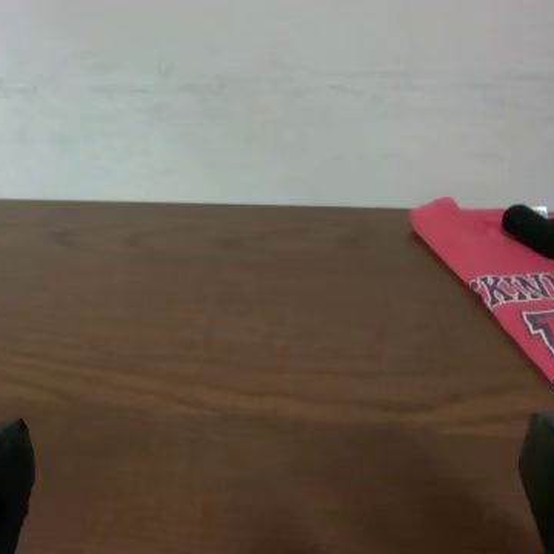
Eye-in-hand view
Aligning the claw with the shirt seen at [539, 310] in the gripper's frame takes 21.4 cm right and 12.2 cm down.
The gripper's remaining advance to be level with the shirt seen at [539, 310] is 28.4 cm.
